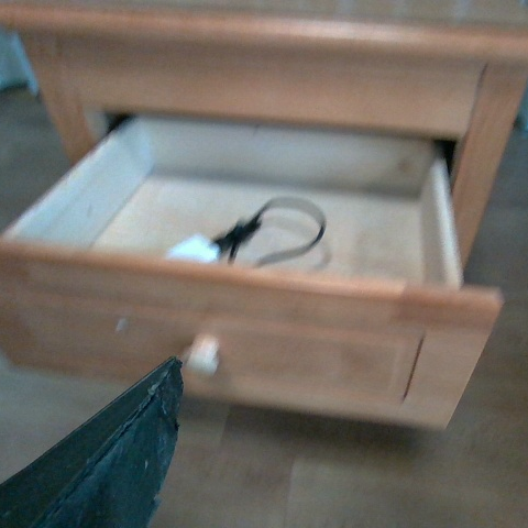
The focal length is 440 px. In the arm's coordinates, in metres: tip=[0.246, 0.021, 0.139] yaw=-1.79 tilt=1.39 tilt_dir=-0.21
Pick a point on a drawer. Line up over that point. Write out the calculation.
Drawer: pixel (294, 341)
Where the gripper would land: below the picture
Gap right in the picture ≈ -0.024 m
Gap up in the picture ≈ 0.129 m
Picture right, in the arm's axes = (cos(yaw), sin(yaw)) = (cos(-1.79), sin(-1.79)) = (-0.217, -0.976)
Picture up, in the arm's axes = (-sin(yaw), cos(yaw)) = (0.976, -0.217)
Move = gap right × picture right + gap up × picture up = -0.024 × (-0.217, -0.976) + 0.129 × (0.976, -0.217) = (0.131, -0.005) m
Target = tip + move = (0.246, 0.021) + (0.131, -0.005) = (0.377, 0.016) m
Length of the move = √(0.131² + (-0.005)²) = 0.131 m
Already lined up (within 0.02 m)? 0.131 ≥ 0.02, so no
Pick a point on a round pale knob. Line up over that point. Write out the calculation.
Round pale knob: pixel (200, 355)
Where the gripper would land: below the picture
Gap right in the picture ≈ -0.087 m
Gap up in the picture ≈ 0.125 m
Picture right, in the arm's axes = (cos(yaw), sin(yaw)) = (cos(-1.79), sin(-1.79)) = (-0.217, -0.976)
Picture up, in the arm's axes = (-sin(yaw), cos(yaw)) = (0.976, -0.217)
Move = gap right × picture right + gap up × picture up = -0.087 × (-0.217, -0.976) + 0.125 × (0.976, -0.217) = (0.141, 0.058) m
Target = tip + move = (0.246, 0.021) + (0.141, 0.058) = (0.387, 0.079) m
Length of the move = √(0.141² + 0.058²) = 0.152 m
Already lined up (within 0.02 m)? 0.152 ≥ 0.02, so no
